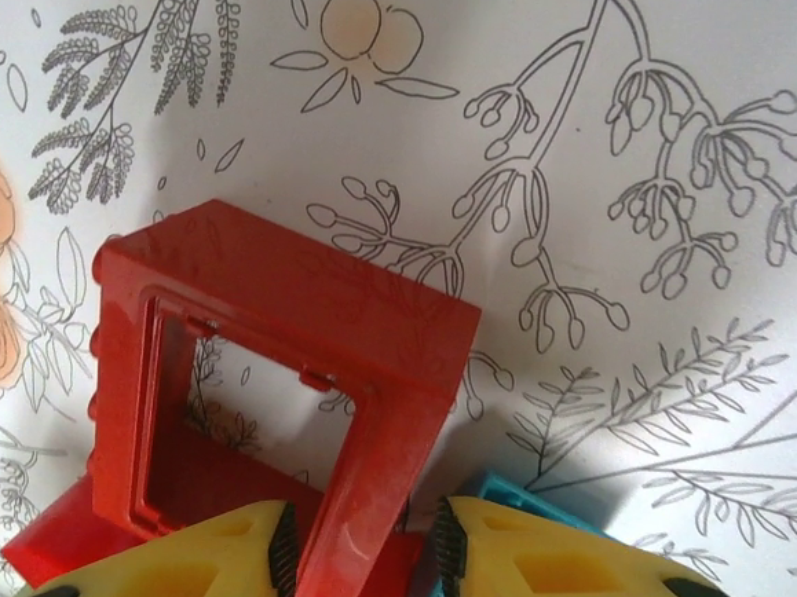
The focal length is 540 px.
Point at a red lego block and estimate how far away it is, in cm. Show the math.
Location: (361, 330)
Edges: (95, 343), (416, 477)
Size in pixels = sqrt((416 - 95)^2 + (477 - 343)^2) = 348 px
Actual size ≈ 5.7 cm
Distance = focal length * actual size / size in pixels = 540 * 5.7 / 348 = 8.8 cm
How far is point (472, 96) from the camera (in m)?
0.085
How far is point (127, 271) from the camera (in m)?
0.081
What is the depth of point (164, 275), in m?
0.080
